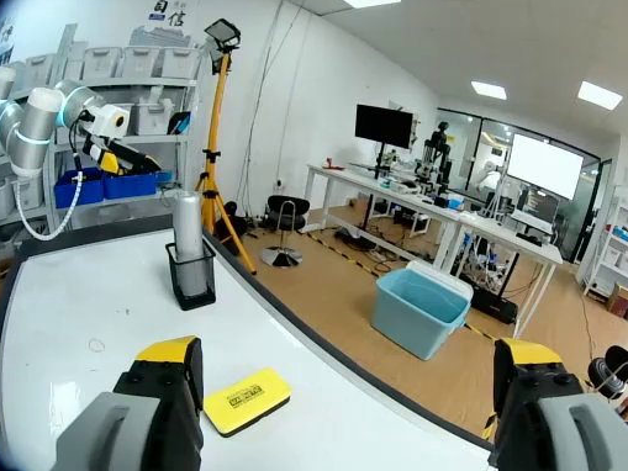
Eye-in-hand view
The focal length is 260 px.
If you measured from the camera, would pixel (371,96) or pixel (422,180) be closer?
pixel (422,180)
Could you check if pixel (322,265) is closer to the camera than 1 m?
no
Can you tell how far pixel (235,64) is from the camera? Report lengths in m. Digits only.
2.10
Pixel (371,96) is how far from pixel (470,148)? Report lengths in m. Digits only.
2.78
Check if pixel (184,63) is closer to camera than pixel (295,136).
yes
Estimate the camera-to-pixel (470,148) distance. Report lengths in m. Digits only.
4.70
